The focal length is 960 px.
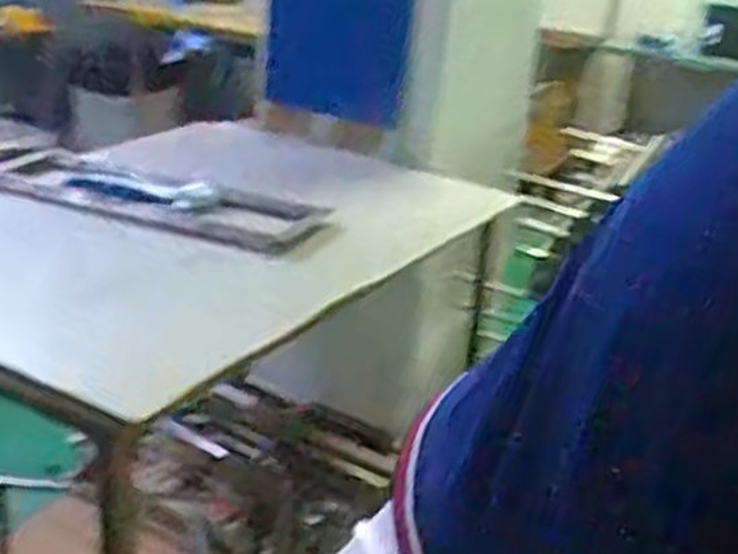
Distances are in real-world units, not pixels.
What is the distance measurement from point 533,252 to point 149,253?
2.500 feet

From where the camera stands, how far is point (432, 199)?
5.343 feet

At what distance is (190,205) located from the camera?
140.7cm

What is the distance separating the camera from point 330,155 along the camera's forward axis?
65.71 inches

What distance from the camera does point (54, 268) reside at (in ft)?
4.848

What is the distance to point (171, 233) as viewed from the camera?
1.378 meters

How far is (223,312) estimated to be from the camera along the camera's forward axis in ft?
4.975

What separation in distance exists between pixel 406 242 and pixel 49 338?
60.6 cm

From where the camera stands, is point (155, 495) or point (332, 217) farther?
point (155, 495)

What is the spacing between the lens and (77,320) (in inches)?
60.77

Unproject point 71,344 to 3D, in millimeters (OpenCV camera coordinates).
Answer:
(-487, 111, 1576)

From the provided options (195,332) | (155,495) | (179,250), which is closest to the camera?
(179,250)

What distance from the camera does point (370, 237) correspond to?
153.8 cm

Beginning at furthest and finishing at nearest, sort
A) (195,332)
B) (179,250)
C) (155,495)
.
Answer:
(155,495) > (195,332) > (179,250)

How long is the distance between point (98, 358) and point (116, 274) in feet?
0.651

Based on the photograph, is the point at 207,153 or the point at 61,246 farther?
the point at 207,153

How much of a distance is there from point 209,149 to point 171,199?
0.277 metres

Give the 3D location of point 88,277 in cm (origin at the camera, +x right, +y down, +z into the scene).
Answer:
(-43.1, 0.1, 147.7)

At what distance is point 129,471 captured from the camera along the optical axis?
1738mm

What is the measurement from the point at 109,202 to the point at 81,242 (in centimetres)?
8.6

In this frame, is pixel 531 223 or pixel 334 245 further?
pixel 531 223

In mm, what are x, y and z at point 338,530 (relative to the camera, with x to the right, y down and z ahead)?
(-55, 449, 1702)

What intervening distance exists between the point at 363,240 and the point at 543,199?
0.412 metres
